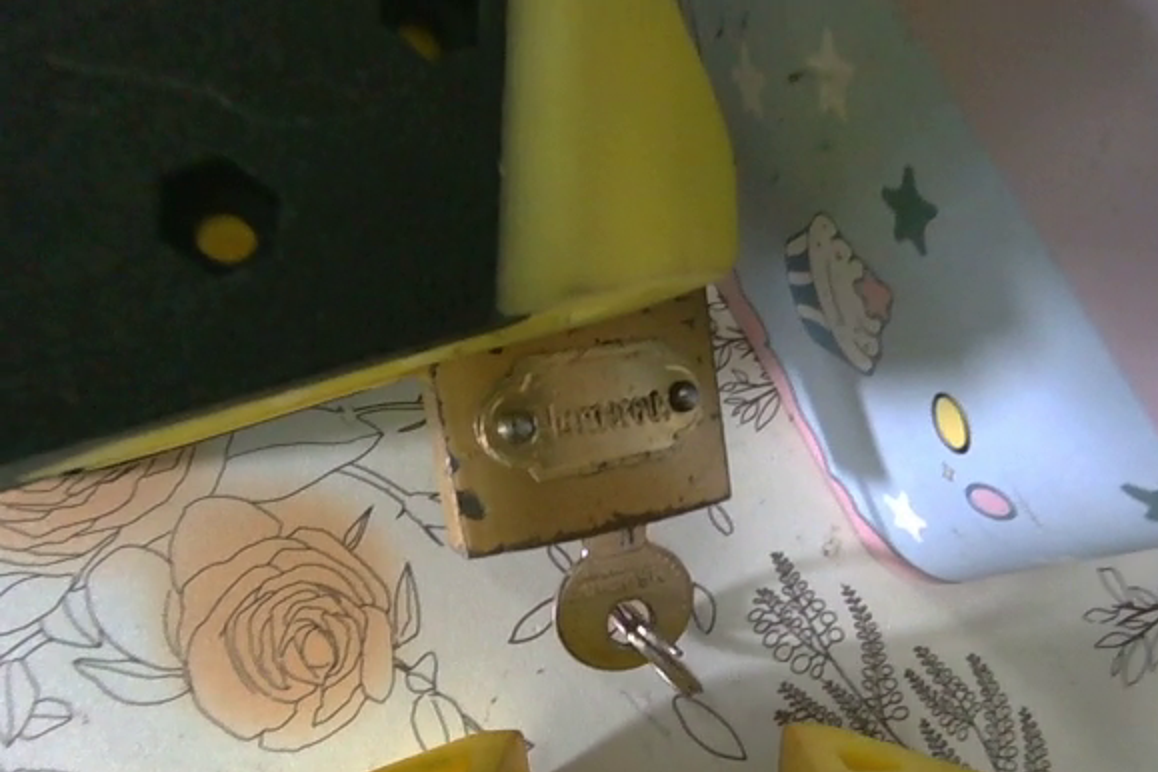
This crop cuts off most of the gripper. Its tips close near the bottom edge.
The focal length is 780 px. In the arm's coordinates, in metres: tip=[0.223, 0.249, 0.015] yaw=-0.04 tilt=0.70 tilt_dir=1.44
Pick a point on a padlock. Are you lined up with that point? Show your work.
Padlock: pixel (581, 447)
Where the gripper would land, going straight down: (653, 764)
Error right in the picture ≈ -0.009 m
Error up in the picture ≈ 0.031 m
Picture right, in the arm's axes = (cos(yaw), sin(yaw)) = (cos(-0.04), sin(-0.04)) = (0.999, -0.040)
Picture up, in the arm's axes = (-sin(yaw), cos(yaw)) = (0.040, 0.999)
Move = error right · picture right + error up · picture up = -0.009 · (0.999, -0.040) + 0.031 · (0.040, 0.999) = (-0.008, 0.031) m
Target = tip + move = (0.223, 0.249) + (-0.008, 0.031) = (0.215, 0.280) m
Length of the move = √((-0.008)² + 0.031²) = 0.032 m
Lined up (within 0.02 m)? 0.032 ≥ 0.02, so no
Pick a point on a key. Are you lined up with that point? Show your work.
Key: pixel (623, 607)
Where the gripper would land, going straight down: (653, 764)
Error right in the picture ≈ -0.004 m
Error up in the picture ≈ 0.019 m
Picture right, in the arm's axes = (cos(yaw), sin(yaw)) = (cos(-0.04), sin(-0.04)) = (0.999, -0.040)
Picture up, in the arm's axes = (-sin(yaw), cos(yaw)) = (0.040, 0.999)
Move = error right · picture right + error up · picture up = -0.004 · (0.999, -0.040) + 0.019 · (0.040, 0.999) = (-0.003, 0.019) m
Target = tip + move = (0.223, 0.249) + (-0.003, 0.019) = (0.220, 0.268) m
Length of the move = √((-0.003)² + 0.019²) = 0.019 m
Lined up (within 0.02 m)? 0.019 < 0.02, so yes
